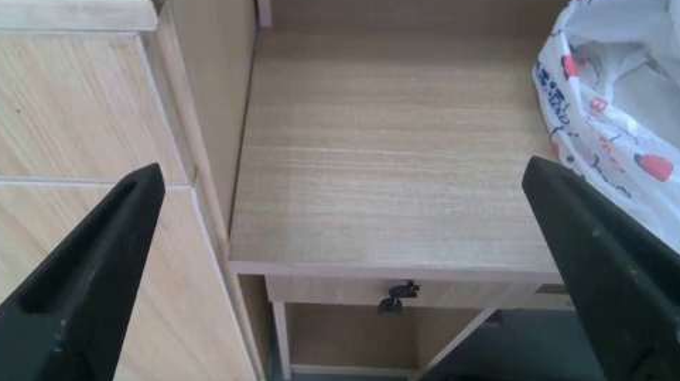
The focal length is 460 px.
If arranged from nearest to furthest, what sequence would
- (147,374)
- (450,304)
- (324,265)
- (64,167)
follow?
(64,167), (324,265), (450,304), (147,374)

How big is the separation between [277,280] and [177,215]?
153 mm

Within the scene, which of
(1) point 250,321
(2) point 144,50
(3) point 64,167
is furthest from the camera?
(1) point 250,321

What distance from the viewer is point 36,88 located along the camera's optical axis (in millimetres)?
227

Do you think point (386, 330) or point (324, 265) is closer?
point (324, 265)

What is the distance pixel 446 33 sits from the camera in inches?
23.19

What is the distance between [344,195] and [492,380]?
2.477ft

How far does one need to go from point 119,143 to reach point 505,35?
0.50 meters

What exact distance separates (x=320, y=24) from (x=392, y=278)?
32.4 cm

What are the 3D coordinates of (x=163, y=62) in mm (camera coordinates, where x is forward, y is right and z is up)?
(234, -92, 66)

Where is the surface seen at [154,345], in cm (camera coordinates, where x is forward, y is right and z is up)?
(62.2, -25.7, -21.4)

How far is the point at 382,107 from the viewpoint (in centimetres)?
50.9

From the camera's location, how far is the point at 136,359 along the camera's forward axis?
69.0 centimetres

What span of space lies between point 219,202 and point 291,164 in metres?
0.11

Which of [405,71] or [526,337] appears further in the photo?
[526,337]

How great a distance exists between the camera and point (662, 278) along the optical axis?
0.09 metres

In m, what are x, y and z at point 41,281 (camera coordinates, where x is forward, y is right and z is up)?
(0.080, -0.054, -0.017)

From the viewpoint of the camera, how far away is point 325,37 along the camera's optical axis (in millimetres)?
566

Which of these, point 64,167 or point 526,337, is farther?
point 526,337

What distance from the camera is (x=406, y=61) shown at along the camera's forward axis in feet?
1.82

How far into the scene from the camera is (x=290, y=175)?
1.471 ft

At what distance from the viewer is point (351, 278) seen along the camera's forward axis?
0.45 m

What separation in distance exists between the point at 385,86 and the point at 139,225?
0.45 meters
